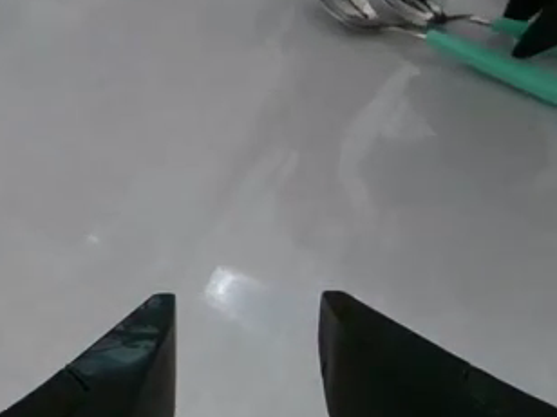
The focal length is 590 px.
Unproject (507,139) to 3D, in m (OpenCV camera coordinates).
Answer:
(0.131, -0.040, 0.368)

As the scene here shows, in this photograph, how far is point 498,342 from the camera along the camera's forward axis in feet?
0.90

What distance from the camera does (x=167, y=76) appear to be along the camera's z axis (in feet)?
1.14

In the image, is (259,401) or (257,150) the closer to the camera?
(259,401)

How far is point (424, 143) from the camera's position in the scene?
0.35m

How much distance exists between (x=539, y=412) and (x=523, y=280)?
0.815 feet

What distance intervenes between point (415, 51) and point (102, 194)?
240 mm

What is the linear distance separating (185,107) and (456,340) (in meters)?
0.18

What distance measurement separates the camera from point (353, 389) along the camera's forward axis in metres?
0.09

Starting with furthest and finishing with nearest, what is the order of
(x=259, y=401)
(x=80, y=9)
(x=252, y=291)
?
1. (x=80, y=9)
2. (x=252, y=291)
3. (x=259, y=401)

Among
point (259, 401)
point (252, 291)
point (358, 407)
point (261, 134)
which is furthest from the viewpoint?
point (261, 134)

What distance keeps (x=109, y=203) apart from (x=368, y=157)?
0.472ft

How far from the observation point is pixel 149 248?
26.5 cm

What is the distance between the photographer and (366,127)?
1.150ft

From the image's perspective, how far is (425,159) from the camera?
34.2 centimetres

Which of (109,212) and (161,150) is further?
(161,150)

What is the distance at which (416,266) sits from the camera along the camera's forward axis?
291mm

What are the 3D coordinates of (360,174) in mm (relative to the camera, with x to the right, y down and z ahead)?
(42, -18, 324)

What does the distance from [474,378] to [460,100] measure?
0.33m

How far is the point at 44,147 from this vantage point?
0.953 feet

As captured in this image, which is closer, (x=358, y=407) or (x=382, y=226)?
(x=358, y=407)

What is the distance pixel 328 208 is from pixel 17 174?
15.7 cm

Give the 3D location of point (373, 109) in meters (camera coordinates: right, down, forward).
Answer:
(0.054, -0.059, 0.362)
